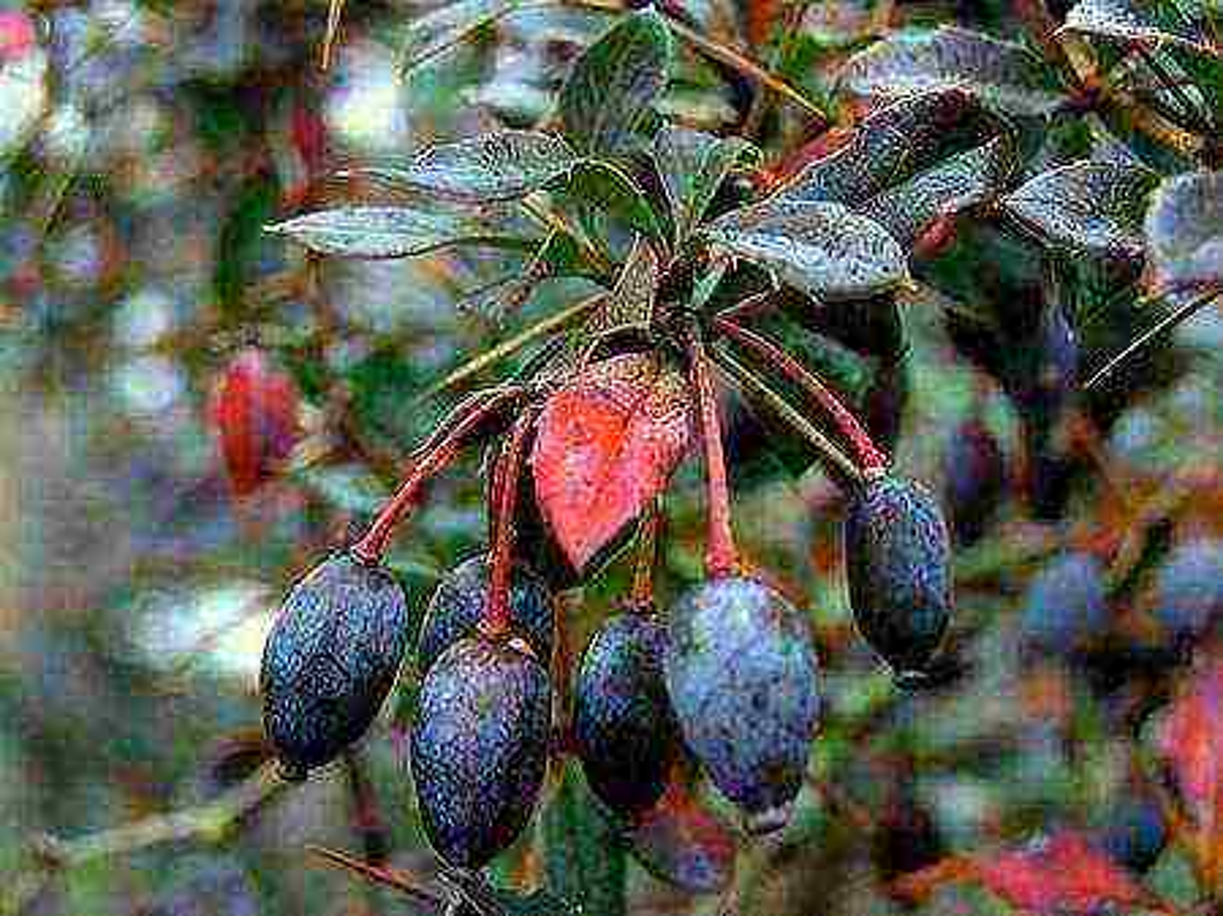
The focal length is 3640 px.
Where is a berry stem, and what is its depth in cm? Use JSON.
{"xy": [713, 468], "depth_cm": 14.3}
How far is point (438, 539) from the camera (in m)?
0.211
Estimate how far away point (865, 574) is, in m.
0.148
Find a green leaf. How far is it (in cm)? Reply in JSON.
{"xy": [387, 232], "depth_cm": 15.3}
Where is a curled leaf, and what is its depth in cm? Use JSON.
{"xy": [955, 69], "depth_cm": 16.7}
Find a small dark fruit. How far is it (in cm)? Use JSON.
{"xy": [746, 691], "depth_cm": 13.7}
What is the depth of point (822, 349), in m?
0.174
